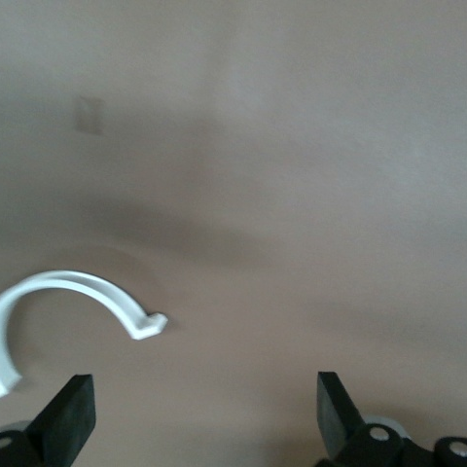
I want to know how far the curved white clip is from the camera.
A) 35.4 centimetres B) 54.3 centimetres C) 83.2 centimetres D) 127.7 centimetres
A) 35.4 centimetres
Please say if the curved white clip is on the left or right of the tool.
A) right B) left
B) left
